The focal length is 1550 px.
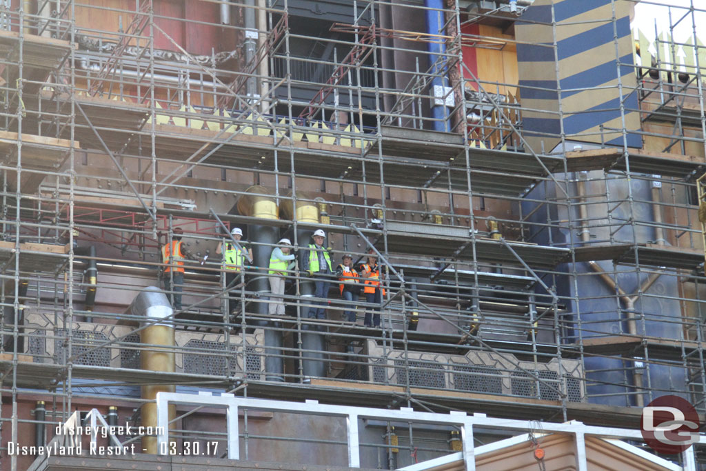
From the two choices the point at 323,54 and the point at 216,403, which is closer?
the point at 216,403

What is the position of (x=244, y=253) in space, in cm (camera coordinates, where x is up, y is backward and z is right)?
(-38, -3256, -229)

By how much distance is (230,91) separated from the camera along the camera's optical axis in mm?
35469

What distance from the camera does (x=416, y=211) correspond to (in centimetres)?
3778

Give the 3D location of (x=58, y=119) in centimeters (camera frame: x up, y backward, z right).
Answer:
(234, -3130, -596)

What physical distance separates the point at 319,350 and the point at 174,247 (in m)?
3.76

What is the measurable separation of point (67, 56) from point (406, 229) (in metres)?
8.59

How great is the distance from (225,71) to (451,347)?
7.94m

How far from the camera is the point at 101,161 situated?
1356 inches

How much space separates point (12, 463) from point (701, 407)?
16869 mm

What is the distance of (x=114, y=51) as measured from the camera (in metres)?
34.3

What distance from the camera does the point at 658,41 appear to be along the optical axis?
1565 inches

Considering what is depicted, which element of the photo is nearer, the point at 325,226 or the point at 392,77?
the point at 325,226

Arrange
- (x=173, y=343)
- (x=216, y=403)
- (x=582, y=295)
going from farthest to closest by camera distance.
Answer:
(x=582, y=295) > (x=173, y=343) > (x=216, y=403)

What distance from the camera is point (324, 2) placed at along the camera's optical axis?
4194cm

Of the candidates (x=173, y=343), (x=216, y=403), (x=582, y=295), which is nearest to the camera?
(x=216, y=403)

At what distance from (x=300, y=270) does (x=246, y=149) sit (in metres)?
2.98

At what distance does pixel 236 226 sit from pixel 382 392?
603 cm

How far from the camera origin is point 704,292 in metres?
38.4

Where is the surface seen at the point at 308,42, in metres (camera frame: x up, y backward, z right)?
(5.29, -42.38, -1.22)

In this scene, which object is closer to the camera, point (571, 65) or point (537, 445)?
point (537, 445)

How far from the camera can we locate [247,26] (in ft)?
127

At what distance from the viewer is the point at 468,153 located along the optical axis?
35781 mm
